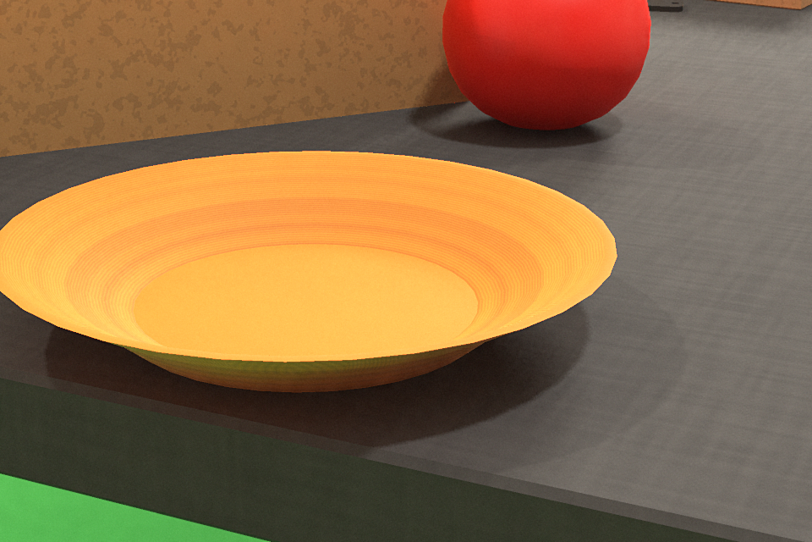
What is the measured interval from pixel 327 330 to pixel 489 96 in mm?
198

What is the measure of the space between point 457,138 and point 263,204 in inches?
5.24

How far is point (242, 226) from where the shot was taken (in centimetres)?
44.7

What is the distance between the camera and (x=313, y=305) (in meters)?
0.40

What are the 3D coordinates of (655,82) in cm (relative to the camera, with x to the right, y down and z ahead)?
(10.7, -8.0, 65.5)

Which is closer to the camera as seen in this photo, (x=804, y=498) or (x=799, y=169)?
(x=804, y=498)

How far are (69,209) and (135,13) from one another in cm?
14.4

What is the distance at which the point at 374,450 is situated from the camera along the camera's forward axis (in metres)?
0.33

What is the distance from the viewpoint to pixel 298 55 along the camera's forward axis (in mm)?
581

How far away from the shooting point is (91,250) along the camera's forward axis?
16.30 inches

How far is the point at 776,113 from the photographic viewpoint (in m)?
0.61

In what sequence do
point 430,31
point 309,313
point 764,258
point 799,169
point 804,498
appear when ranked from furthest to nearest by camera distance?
point 430,31 → point 799,169 → point 764,258 → point 309,313 → point 804,498

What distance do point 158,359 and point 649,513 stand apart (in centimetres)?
12.0

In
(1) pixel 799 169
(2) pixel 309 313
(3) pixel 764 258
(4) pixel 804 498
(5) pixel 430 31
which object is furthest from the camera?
(5) pixel 430 31

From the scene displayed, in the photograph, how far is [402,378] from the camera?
0.36 m

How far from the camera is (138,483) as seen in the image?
36.3 centimetres

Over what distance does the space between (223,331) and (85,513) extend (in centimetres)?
177.0

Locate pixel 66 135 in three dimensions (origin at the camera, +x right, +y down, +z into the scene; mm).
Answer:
(-122, -48, 550)

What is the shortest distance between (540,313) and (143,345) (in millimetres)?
89

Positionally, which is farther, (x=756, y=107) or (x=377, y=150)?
(x=756, y=107)

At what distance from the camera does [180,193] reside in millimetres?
449

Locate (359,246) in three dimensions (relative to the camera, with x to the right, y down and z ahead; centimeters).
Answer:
(-1.3, -0.7, 44.3)

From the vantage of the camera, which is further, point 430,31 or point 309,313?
point 430,31
